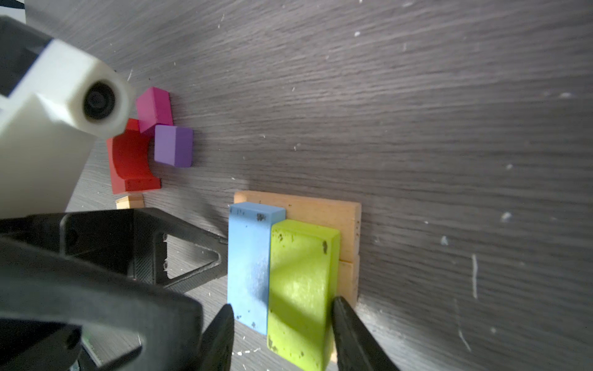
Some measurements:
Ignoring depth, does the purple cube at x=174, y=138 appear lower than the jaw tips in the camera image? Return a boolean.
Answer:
False.
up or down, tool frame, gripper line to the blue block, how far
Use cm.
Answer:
Up by 2.7 cm.
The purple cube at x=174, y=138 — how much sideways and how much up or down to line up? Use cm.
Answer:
Left by 8.2 cm, up by 4.7 cm.
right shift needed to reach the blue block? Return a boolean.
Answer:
False
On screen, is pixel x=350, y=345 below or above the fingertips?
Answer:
Below.
